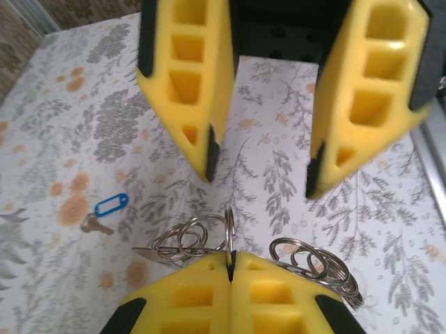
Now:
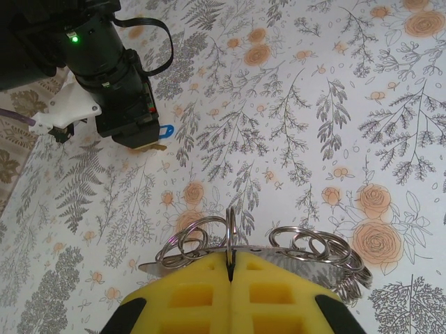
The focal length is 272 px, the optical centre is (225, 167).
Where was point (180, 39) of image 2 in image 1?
[123, 97]
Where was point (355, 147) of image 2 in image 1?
[302, 221]
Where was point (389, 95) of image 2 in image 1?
hidden
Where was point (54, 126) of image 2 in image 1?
moved
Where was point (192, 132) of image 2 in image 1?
[136, 201]
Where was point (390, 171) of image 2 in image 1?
[337, 247]
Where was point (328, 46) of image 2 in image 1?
[271, 117]
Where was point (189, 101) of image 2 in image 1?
[133, 166]
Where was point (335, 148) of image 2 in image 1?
[284, 222]
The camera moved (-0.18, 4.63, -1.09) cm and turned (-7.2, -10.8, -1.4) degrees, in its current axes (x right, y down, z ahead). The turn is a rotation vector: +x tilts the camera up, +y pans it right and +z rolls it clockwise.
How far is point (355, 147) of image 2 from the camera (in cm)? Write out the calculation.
Match in image 1: (302, 221)
Lens distortion: small
Without the rotation = (302, 221) rotated by (7.2, 10.8, 1.4) degrees = (358, 191)
Shift in y = 191 − 147 = 44 px
Pixels from centre = 191 − 167 = 24 px
Depth = (focal length × move down − pixels from centre × move ahead) / shift = (272 × 4.63 − 24 × (-1.09)) / 44 = (1259.36 − (-26.16)) / 44 = 1285.52 / 44 = 29.2 cm
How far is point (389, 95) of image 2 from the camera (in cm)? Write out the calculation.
Match in image 1: hidden, so can't triangulate
Depth by eye ≈ 29.2 cm
